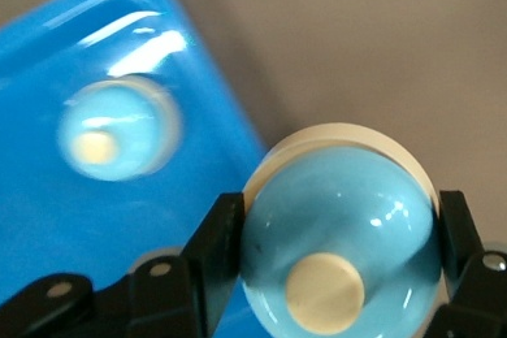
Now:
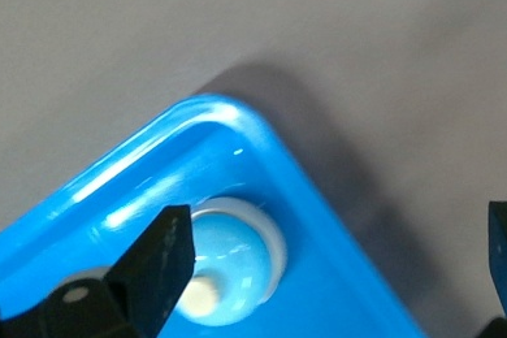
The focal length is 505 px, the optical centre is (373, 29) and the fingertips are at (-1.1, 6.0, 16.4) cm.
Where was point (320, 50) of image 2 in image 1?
out of view
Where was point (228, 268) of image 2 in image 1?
[123, 131]
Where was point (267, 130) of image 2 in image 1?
[176, 7]
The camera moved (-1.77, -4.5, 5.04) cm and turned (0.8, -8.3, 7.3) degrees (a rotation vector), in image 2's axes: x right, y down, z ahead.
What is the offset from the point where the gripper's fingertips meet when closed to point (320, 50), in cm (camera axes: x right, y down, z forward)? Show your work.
In image 1: out of view, so can't triangulate
Depth by eye ≈ 26.7 cm
Right of the camera = (x − centre x) × depth / focal length = (320 − 373) × 26.7 / 505 = -2.8 cm
Down from the camera = (y − centre y) × depth / focal length = (50 − 29) × 26.7 / 505 = 1.1 cm
From the fingertips = (right, down, depth) − fingertips = (-2.8, 1.1, 26.7) − (-1.1, 6.0, 16.4) = (-1.7, -4.9, 10.3) cm
If I closed now, would that point be between the fingertips? no
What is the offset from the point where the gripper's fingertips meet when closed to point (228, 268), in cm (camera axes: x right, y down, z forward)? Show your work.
In image 1: (123, 131)
Lens distortion: small
With the camera's turn undone = (123, 131) rotated by (-0.8, 8.3, -7.3) degrees = (222, 157)
Shift in y = 157 − 268 = -111 px
Pixels from centre = 157 − 29 = 128 px
Depth = (focal length × move down − pixels from centre × move ahead) / shift = (505 × (-4.5) − 128 × 5.04) / (-111) = (-2272.5 − 645.12) / (-111) = -2917.62 / (-111) = 26.3 cm
Right of the camera ≈ -7.6 cm
Down from the camera ≈ 12.6 cm
From the fingertips = (right, down, depth) − fingertips = (-7.6, 12.6, 26.3) − (-1.1, 6.0, 16.4) = (-6.5, 6.6, 9.9) cm
If I closed now, would that point be between the fingertips? no
